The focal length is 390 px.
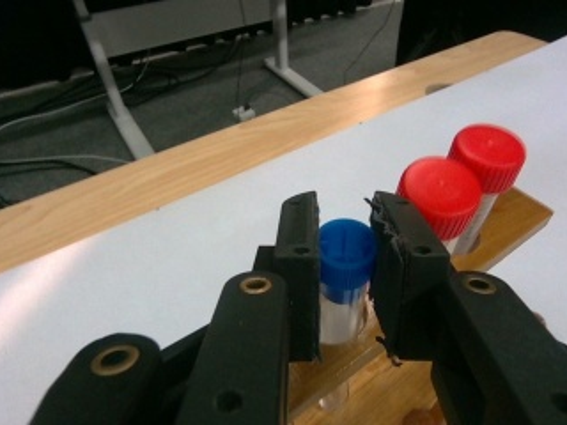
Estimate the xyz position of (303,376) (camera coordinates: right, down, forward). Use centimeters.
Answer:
(0.5, 4.1, 9.7)

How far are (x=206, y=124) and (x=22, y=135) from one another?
71.4 cm

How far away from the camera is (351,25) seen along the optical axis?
2268 millimetres

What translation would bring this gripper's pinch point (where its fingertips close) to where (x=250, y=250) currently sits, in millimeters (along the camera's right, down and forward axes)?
(-38, 17, 144)

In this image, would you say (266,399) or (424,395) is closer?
(266,399)

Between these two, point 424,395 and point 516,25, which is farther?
point 516,25

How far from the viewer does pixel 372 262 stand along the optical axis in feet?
0.296

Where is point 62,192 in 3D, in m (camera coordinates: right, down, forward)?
(-0.187, -0.017, 0.338)

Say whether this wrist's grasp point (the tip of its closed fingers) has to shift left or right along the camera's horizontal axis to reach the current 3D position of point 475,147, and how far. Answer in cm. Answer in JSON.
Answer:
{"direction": "right", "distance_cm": 3.9}

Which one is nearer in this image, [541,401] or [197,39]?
[541,401]

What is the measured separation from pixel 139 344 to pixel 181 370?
11 millimetres

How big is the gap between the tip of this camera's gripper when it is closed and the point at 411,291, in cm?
4.1

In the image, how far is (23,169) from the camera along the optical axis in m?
1.405

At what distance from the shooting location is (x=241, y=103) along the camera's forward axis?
5.425ft

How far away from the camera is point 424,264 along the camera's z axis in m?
0.071

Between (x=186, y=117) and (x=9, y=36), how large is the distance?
791 millimetres

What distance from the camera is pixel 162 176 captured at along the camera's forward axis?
1.145ft

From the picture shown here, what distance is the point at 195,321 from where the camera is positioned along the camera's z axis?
0.724 feet

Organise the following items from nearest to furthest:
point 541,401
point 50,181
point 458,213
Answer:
point 541,401, point 458,213, point 50,181

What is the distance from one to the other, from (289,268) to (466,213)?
0.124ft

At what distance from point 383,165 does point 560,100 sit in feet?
0.759

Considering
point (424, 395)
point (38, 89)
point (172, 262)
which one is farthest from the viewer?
point (38, 89)

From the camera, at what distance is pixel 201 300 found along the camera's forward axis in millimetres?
231

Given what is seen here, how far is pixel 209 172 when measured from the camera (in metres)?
0.351

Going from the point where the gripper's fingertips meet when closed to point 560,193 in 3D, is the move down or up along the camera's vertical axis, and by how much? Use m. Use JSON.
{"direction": "up", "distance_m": 0.022}

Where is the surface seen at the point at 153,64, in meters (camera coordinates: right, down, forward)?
(-0.640, -0.731, 1.940)

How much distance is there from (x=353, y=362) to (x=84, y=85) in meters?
2.031
